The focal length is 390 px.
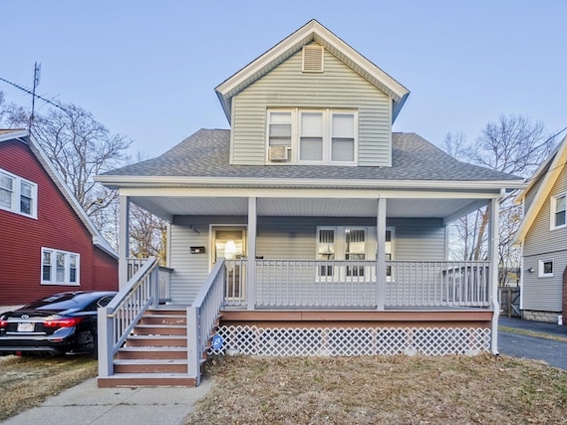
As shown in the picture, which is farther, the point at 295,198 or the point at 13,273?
the point at 13,273

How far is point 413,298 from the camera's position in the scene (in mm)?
9092

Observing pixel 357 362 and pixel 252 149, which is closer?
pixel 357 362

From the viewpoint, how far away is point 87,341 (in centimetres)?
736

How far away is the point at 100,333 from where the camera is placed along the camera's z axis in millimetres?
5737

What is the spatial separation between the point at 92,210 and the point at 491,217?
17.6m

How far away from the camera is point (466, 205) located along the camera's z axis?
354 inches

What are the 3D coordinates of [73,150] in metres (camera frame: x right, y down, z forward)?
(-7.76, -2.29, 14.63)

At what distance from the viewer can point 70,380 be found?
236 inches

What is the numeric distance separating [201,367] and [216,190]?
336cm

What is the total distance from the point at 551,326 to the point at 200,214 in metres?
11.5

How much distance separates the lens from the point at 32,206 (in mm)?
13418

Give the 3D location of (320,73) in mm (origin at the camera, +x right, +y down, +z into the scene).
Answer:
(893, -3373, 9470)

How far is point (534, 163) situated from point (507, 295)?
8.61 m

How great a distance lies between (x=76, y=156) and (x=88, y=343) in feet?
31.2

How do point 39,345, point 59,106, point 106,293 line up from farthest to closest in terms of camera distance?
point 59,106
point 106,293
point 39,345

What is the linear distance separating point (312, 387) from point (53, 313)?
15.9 ft

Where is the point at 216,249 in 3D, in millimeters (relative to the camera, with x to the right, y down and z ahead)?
(-1789, 987, 10571)

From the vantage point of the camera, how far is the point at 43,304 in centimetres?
776

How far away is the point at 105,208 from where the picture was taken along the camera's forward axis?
19919 mm

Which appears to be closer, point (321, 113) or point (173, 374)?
point (173, 374)

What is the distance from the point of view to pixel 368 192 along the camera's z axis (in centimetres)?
797

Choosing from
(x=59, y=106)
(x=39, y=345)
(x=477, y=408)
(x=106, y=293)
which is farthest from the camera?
(x=59, y=106)
